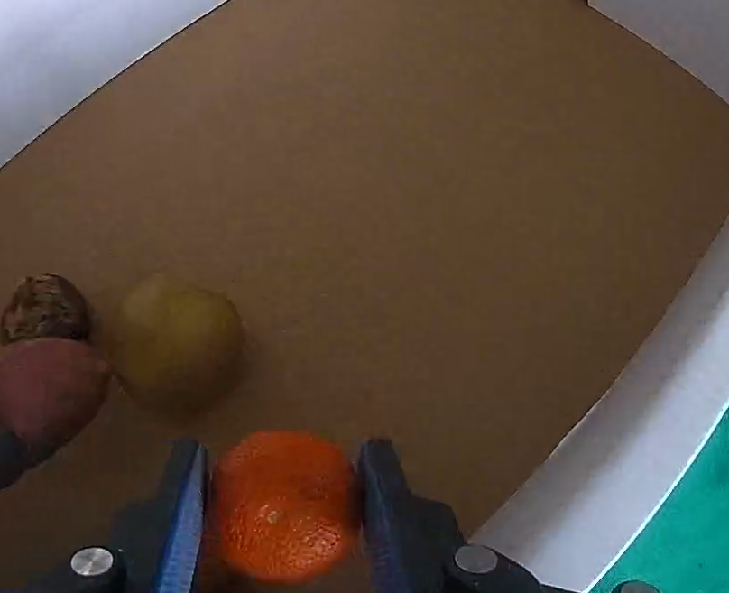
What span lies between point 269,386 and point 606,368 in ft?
0.46

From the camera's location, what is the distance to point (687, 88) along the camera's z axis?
10.75 inches

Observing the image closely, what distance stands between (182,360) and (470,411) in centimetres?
11.0

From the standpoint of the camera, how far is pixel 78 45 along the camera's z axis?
235 millimetres

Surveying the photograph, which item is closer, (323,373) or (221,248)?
(323,373)

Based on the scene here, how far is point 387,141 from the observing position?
0.862ft

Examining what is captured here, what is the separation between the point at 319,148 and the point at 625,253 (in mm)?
153

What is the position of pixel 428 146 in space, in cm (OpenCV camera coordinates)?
(3.2, -7.2, 26.1)

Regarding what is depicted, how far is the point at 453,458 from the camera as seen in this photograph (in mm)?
204

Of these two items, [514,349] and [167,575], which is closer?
[167,575]

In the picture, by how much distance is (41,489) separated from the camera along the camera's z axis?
198mm

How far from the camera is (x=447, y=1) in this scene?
301 millimetres

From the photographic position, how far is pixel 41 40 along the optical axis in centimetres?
21.5

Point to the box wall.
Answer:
(724, 316)

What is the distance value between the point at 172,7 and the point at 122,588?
0.953 ft

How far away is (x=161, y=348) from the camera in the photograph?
0.19 metres

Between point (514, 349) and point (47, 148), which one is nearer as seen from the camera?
point (514, 349)

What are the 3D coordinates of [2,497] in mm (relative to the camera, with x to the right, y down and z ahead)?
(-157, 89, 195)
